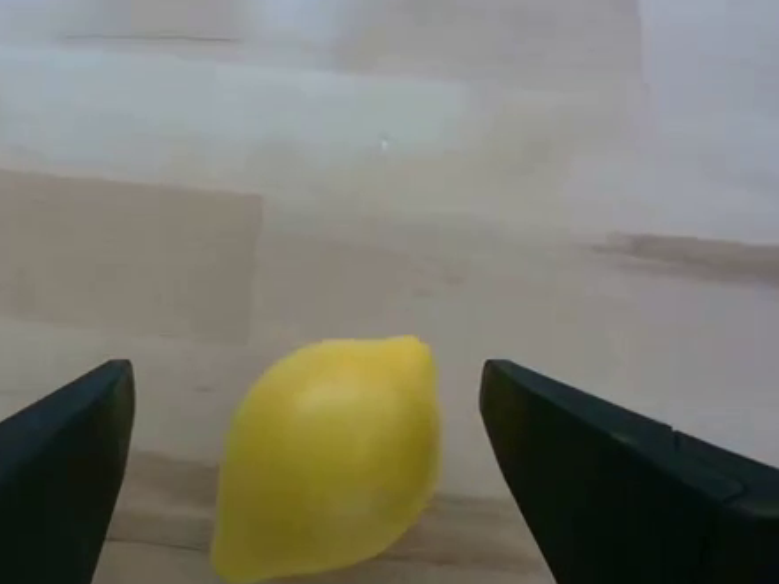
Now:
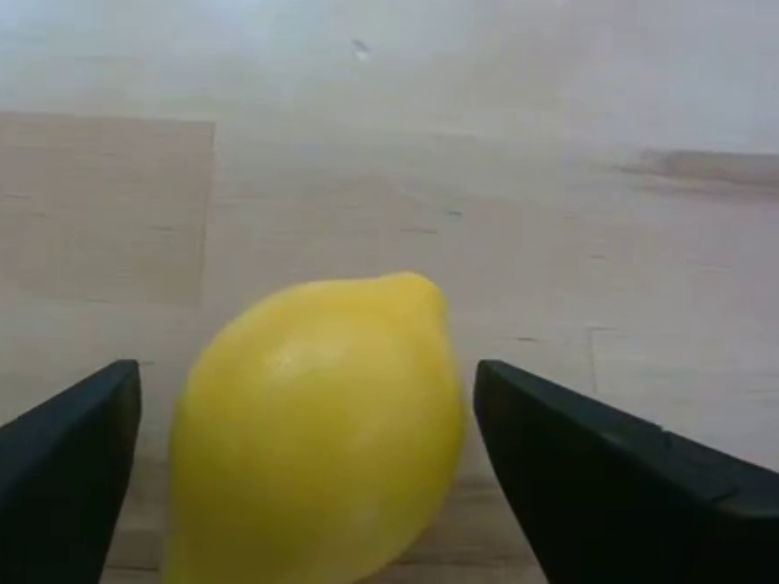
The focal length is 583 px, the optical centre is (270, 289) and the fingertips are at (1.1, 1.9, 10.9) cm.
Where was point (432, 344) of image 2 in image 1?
[423, 396]
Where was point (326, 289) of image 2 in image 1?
[343, 347]
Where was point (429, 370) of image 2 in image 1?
[419, 414]
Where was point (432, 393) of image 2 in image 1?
[419, 430]
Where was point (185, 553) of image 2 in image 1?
[228, 535]
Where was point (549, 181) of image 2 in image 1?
[534, 257]
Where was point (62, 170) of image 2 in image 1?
[140, 229]
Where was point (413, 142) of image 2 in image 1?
[423, 220]
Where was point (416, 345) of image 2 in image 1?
[411, 397]
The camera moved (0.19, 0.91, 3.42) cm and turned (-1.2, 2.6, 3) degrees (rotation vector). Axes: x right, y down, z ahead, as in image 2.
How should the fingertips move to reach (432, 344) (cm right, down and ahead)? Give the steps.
Same point in image 1: (423, 396)
Lens distortion: small
With the camera's turn undone = (423, 396) rotated by (1.2, -2.6, -3) degrees = (400, 375)
Disparity in x = 400 - 432 = -32 px
Pixels from centre = 400 - 270 = 130 px
Depth = (focal length · move right - pixels from centre · move ahead) / disparity = (583 · 0.19 - 130 · 3.42) / (-32) = (110.77 - 444.6) / (-32) = -333.83 / (-32) = 10.4 cm
Right of the camera = (x - centre x) · depth / focal length = (432 - 270) · 10.4 / 583 = 2.9 cm
Down from the camera = (y - centre y) · depth / focal length = (344 - 289) · 10.4 / 583 = 1.0 cm
Offset = (right, down, depth) - fingertips = (2.9, 1.0, 10.4) - (1.1, 1.9, 10.9) = (1.8, -0.9, -0.5) cm
Is that point where the fingertips would close? yes
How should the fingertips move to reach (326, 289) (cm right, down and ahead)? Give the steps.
Same point in image 1: (343, 347)
Lens distortion: small
With the camera's turn undone = (343, 347) rotated by (1.2, -2.6, -3) degrees = (319, 331)
Disparity in y = 331 - 289 = 42 px
Pixels from centre = 331 - 289 = 42 px
Depth = (focal length · move down - pixels from centre · move ahead) / disparity = (583 · 0.91 - 42 · 3.42) / 42 = (530.53 - 143.64) / 42 = 386.89 / 42 = 9.2 cm
Right of the camera = (x - centre x) · depth / focal length = (326 - 270) · 9.2 / 583 = 0.9 cm
Down from the camera = (y - centre y) · depth / focal length = (289 - 289) · 9.2 / 583 = 0.0 cm
Offset = (right, down, depth) - fingertips = (0.9, 0.0, 9.2) - (1.1, 1.9, 10.9) = (-0.2, -1.9, -1.7) cm
Is that point where the fingertips would close? no
